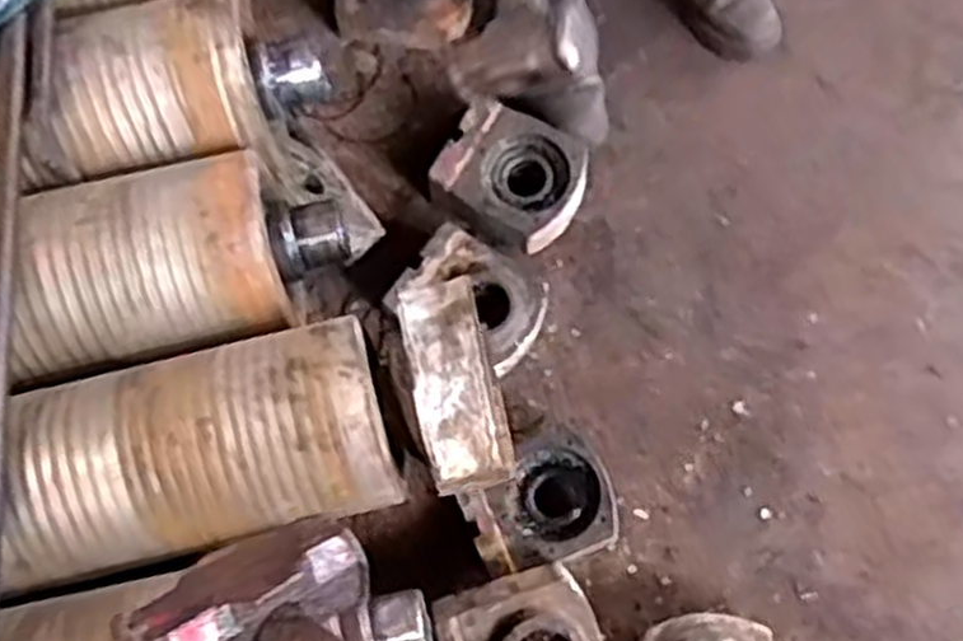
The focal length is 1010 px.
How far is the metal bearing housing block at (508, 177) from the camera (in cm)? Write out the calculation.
Edges: (446, 144), (573, 219)
Actual size ≈ 19.2 cm
Size in pixels = √((573 − 446)² + (219 − 144)²) = 147 px
Distance = focal length × actual size ÷ size in pixels = 1010 × 19.2 ÷ 147 = 131.9 cm
